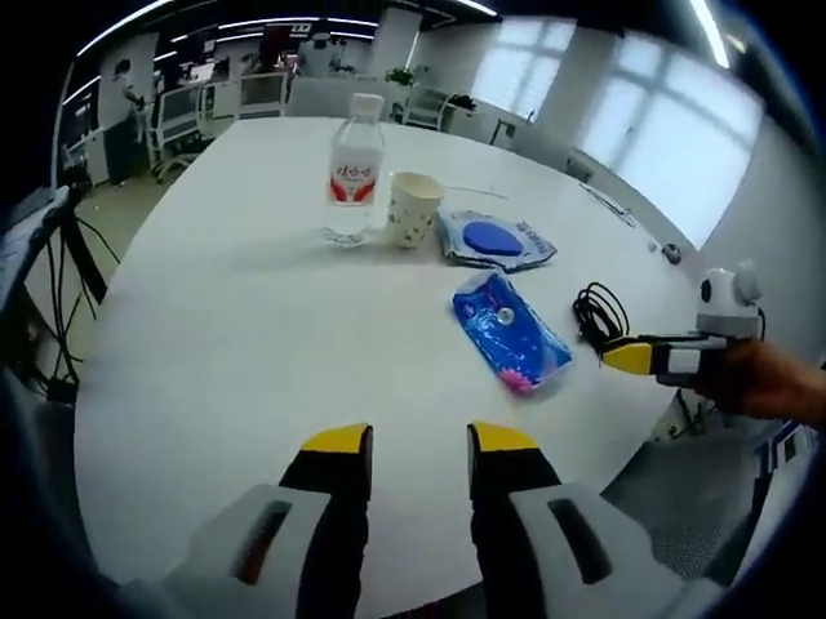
Let me know whether the paper cup seen at (417,194) exceeds 10 cm in width. Format: JSON
Answer:
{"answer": false}
Compute the depth of the plastic-wrapped bottle seen at (356,155) in camera coordinates. Measure in cm. Format: JSON
Answer:
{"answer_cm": 22.6}
